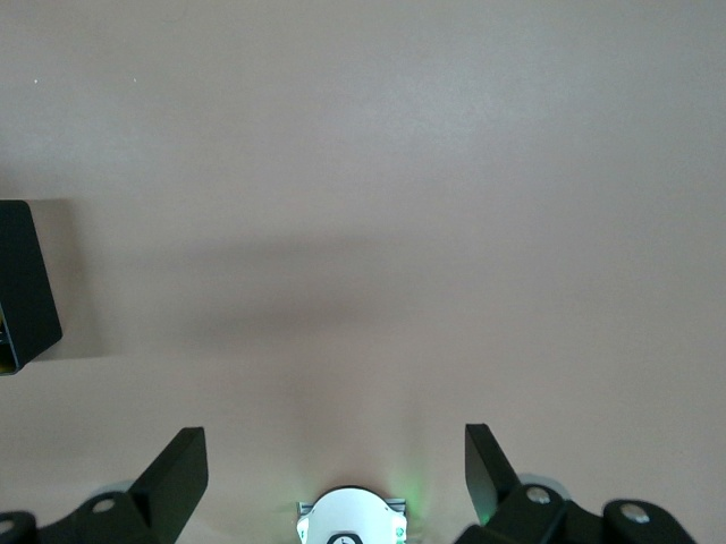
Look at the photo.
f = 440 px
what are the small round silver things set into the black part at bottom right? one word Screws
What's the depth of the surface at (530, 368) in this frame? 68.2 centimeters.
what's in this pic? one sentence A mostly bare greyish-beige surface with two black gripper fingers and a white rounded part with a green glow at the bottom, plus a black angular object at the left edge.
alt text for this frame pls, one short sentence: Wrist-camera view of black gripper fingers over a plain, pale surface.
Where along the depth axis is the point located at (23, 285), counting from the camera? 60.8 centimeters.
